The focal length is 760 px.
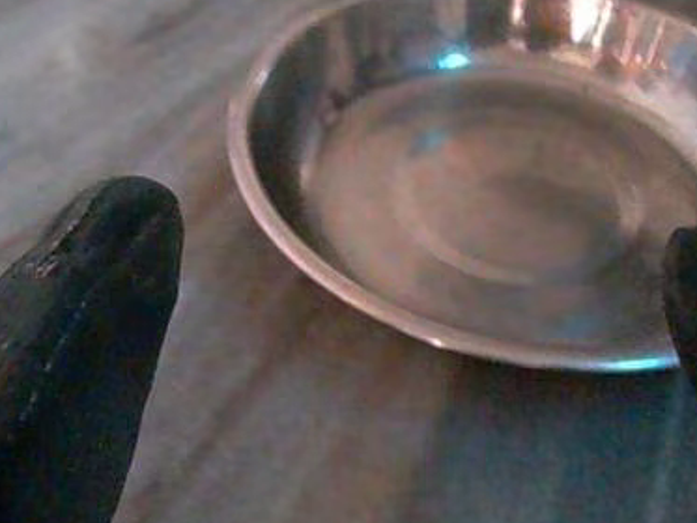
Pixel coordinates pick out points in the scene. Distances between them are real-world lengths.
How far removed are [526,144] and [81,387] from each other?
0.183 metres

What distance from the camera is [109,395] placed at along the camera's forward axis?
7.7 centimetres

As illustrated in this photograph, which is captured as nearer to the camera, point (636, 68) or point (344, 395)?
point (344, 395)

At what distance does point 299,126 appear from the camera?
230 millimetres

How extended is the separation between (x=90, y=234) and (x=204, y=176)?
13.9 centimetres

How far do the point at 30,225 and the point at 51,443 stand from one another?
15.5 centimetres

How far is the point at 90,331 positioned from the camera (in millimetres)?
72

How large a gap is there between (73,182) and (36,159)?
0.056ft

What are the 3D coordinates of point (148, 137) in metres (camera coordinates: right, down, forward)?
(-0.061, -0.038, 0.232)

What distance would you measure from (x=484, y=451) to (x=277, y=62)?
130mm

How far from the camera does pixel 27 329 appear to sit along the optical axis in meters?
0.068

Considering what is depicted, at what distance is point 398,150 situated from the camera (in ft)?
0.744

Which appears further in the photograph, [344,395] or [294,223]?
[294,223]

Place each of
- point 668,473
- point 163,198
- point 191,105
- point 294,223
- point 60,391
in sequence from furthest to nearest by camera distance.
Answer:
point 191,105, point 294,223, point 668,473, point 163,198, point 60,391

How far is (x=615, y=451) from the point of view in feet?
0.526

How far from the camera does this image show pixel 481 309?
0.612ft

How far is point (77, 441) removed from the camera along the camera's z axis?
7.1 centimetres

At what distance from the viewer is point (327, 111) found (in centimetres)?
23.9

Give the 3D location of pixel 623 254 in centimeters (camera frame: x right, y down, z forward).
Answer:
(7.3, -0.2, 20.0)

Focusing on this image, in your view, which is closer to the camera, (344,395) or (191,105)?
(344,395)

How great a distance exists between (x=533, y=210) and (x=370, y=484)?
9.4 centimetres

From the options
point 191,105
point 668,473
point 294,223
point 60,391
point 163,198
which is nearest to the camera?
point 60,391

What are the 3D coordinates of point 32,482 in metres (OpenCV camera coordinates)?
(-0.026, 0.018, 0.065)
